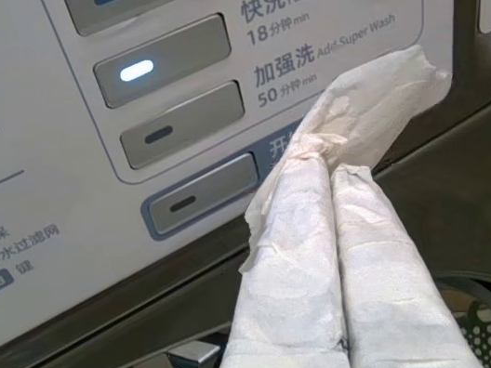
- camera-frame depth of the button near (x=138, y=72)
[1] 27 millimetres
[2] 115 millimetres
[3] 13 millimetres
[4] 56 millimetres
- [2]
